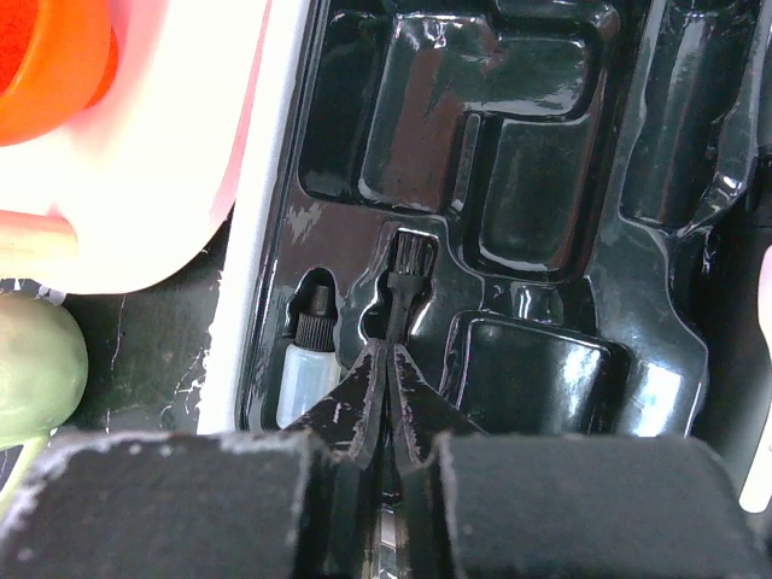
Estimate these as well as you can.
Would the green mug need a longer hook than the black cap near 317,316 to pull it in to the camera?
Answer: Yes
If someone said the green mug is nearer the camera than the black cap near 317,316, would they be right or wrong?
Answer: Wrong
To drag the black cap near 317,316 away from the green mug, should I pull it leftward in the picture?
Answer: No
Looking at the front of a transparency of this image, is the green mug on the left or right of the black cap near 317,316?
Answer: Left
